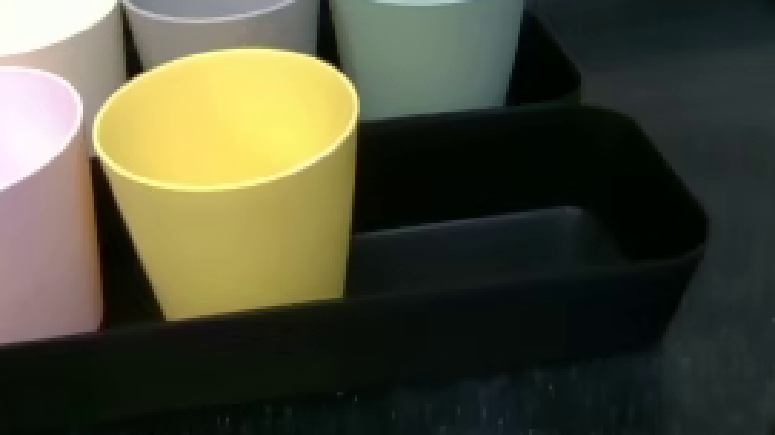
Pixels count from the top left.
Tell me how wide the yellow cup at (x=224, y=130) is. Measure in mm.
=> about 64 mm
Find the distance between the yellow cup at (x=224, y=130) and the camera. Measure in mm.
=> about 300 mm
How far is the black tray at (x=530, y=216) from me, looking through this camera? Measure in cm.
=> about 34.4 cm
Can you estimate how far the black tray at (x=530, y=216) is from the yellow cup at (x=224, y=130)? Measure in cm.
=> about 12.4 cm
